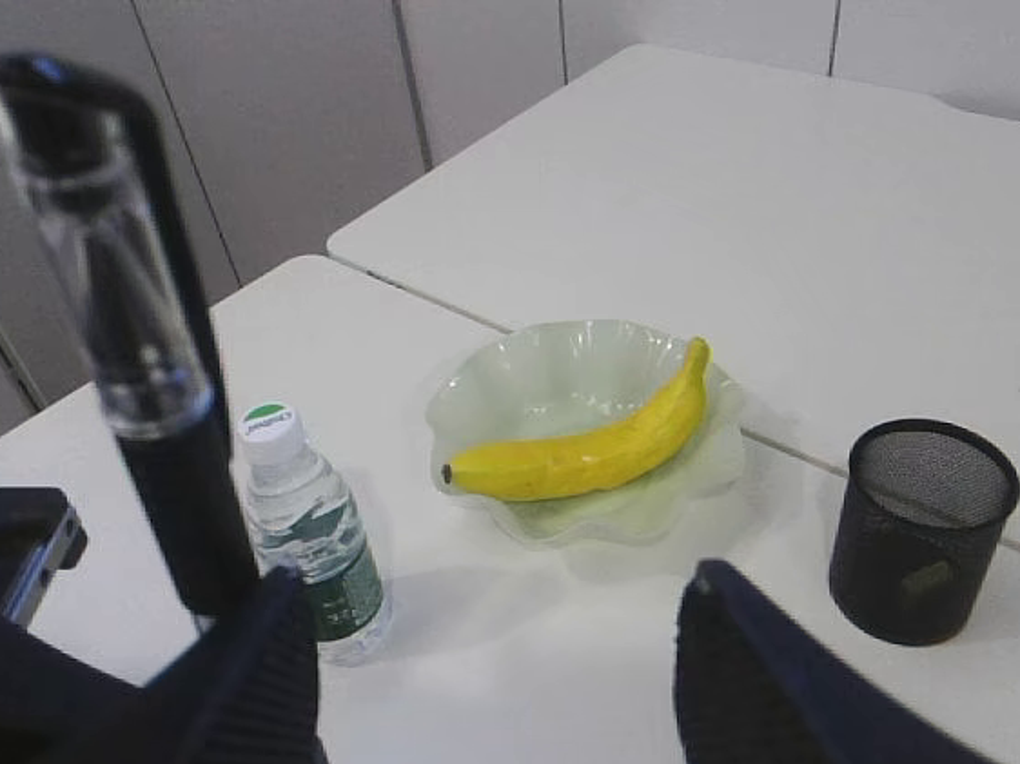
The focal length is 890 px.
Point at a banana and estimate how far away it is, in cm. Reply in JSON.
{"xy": [585, 449], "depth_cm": 61.3}
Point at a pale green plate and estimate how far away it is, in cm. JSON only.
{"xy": [715, 476], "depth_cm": 59.2}
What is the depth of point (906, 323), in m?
0.731
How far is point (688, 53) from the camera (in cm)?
121.2
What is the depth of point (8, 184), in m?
1.192
